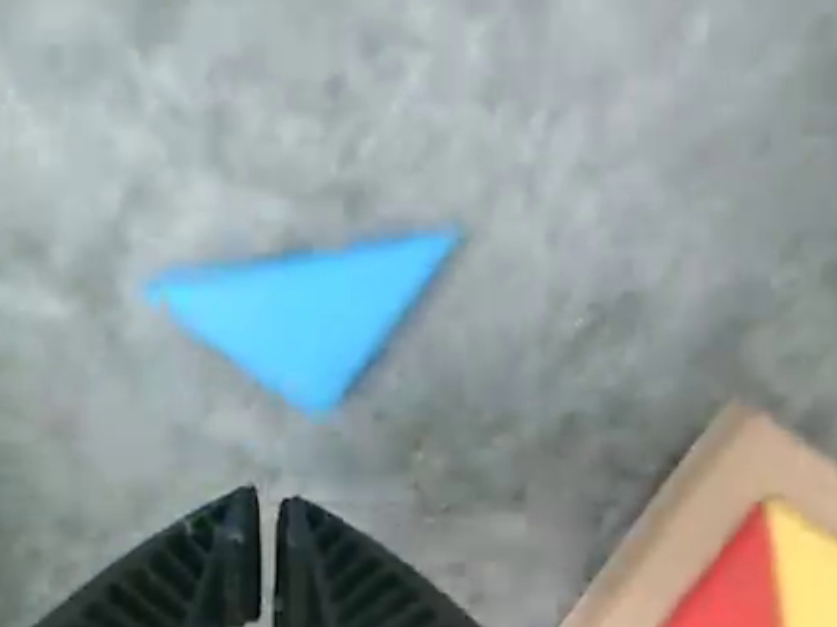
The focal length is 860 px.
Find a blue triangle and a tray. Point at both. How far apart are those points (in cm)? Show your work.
Blue triangle: at (304, 311), depth: about 13.9 cm
Tray: at (639, 553), depth: about 14.4 cm
Difference in the image plane: about 6.9 cm
Depth difference = 14.4 - 13.9 = 0.5 cm
Distance = sqrt(difference in the image plane^2 + depth difference^2) = sqrt(6.9^2 + 0.5^2) = 6.9 cm
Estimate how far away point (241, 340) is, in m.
0.140
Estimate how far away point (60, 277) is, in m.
0.140
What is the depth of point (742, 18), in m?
0.131
